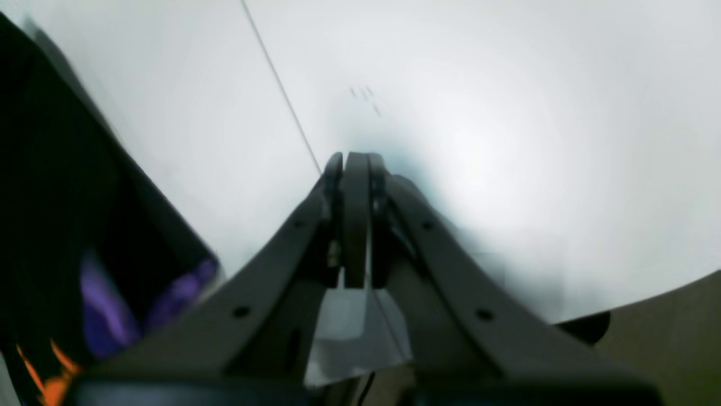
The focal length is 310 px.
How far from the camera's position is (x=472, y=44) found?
125 millimetres

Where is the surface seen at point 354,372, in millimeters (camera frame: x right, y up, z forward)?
(-4, -90, 164)

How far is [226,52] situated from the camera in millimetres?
150

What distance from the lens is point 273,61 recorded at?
0.475 ft

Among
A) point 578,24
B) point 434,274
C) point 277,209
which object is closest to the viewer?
point 434,274

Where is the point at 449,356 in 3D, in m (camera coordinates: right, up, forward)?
(0.018, -0.031, 0.063)

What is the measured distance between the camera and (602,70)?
116 millimetres

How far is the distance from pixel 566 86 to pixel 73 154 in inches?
9.85

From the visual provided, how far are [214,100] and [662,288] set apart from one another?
21.8 cm

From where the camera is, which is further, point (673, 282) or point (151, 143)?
point (151, 143)

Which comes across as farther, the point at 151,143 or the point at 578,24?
the point at 151,143

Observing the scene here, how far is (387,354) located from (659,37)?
0.175 metres

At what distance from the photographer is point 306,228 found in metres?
0.082

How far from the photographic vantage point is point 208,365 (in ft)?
0.155

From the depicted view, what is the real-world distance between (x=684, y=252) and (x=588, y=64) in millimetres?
84

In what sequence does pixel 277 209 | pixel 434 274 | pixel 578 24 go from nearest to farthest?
pixel 434 274 → pixel 578 24 → pixel 277 209

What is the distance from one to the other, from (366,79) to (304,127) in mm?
36

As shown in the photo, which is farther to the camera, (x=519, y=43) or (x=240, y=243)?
(x=240, y=243)

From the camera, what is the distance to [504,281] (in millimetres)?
138

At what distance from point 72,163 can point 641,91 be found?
277 mm

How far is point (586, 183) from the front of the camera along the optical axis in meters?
0.124

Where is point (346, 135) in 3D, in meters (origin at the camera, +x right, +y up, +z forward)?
(-0.007, 0.032, 0.143)

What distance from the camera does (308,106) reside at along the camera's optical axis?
14.5 cm
